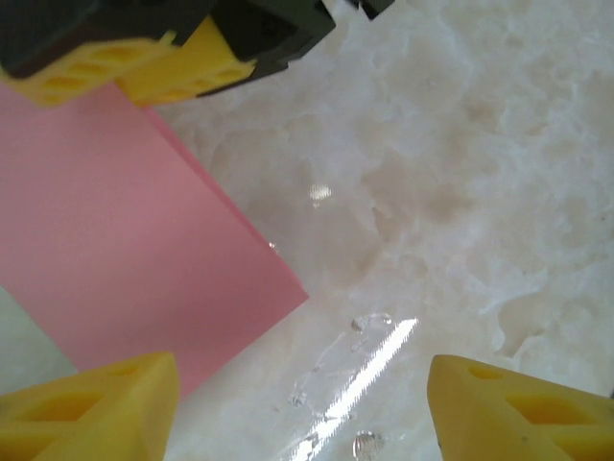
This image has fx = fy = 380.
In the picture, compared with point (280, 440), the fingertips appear higher.
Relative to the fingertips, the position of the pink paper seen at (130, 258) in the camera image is higher.
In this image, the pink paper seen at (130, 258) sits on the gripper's left.
